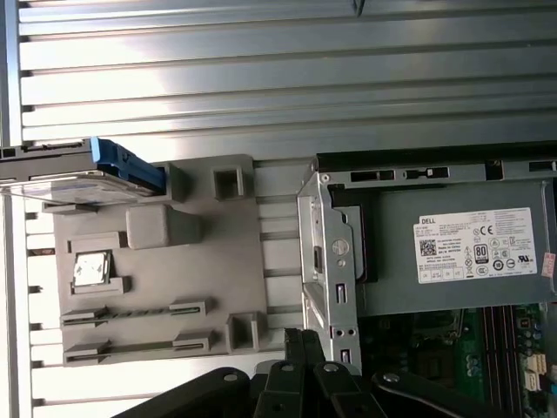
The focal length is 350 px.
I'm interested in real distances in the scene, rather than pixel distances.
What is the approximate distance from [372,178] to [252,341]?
0.214m

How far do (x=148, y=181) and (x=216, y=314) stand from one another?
0.516 feet

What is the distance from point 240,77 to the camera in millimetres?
383

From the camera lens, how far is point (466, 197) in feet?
0.720

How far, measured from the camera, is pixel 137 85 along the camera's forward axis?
1.251 feet

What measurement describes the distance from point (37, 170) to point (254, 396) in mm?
208

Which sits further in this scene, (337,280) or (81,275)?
(81,275)

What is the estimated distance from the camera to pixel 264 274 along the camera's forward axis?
373 mm

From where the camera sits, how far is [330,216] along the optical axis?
20.3 cm

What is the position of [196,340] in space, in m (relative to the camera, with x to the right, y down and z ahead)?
(-0.082, 0.125, 0.340)

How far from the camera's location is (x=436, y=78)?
38.6cm

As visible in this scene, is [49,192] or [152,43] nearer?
[49,192]

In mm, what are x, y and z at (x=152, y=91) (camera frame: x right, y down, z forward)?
(-140, -137, 381)

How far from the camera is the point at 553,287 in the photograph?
21.8 centimetres

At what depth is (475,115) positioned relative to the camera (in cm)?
38.5

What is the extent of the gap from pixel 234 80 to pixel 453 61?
9.83 inches
